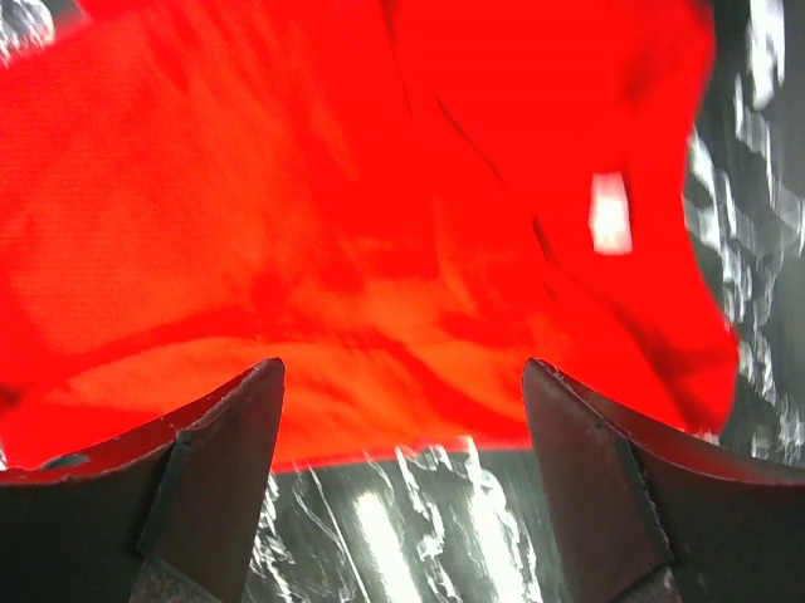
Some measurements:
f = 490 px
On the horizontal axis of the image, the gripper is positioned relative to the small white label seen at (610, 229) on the left.
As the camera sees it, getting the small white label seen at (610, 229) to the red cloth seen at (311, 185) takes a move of 15.5 centimetres left, 3.2 centimetres up and 4.5 centimetres forward.
